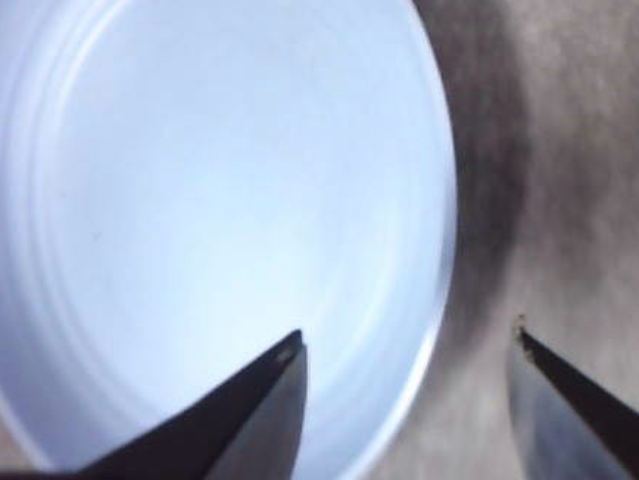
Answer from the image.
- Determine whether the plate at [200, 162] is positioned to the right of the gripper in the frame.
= no
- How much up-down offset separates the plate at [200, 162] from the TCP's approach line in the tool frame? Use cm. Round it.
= 1 up
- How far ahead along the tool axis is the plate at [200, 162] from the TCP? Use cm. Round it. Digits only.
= 10
